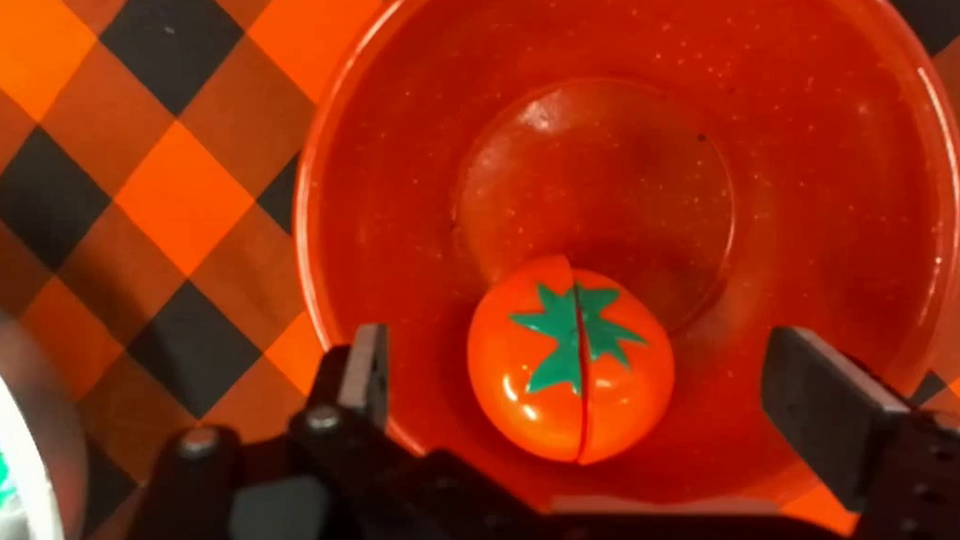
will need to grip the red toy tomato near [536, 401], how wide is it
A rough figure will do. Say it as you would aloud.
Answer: Six centimetres.
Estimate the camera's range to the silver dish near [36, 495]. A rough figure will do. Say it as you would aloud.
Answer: Nineteen centimetres.
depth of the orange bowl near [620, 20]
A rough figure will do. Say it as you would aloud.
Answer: Twenty centimetres.
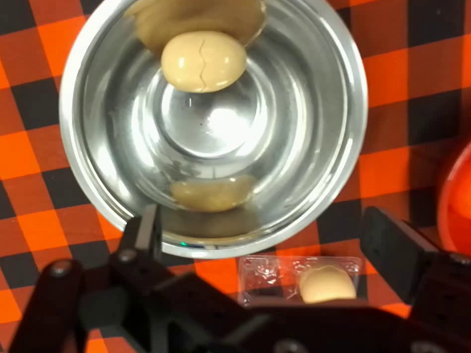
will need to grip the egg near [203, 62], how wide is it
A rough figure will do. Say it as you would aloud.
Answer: Four centimetres.
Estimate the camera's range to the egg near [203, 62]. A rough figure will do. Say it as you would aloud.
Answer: Twenty-six centimetres.
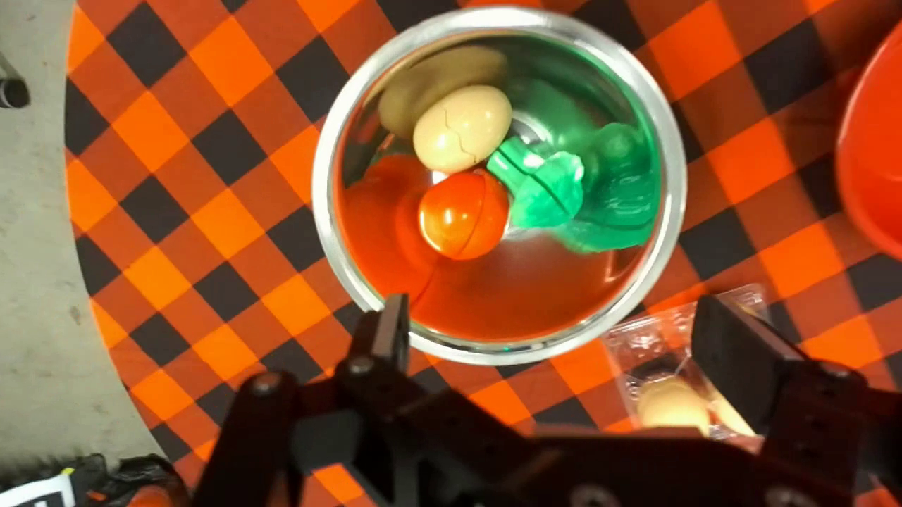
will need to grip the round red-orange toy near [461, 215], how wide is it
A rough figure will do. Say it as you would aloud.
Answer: Six centimetres.
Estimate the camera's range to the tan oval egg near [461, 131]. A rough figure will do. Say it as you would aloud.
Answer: Thirty centimetres.
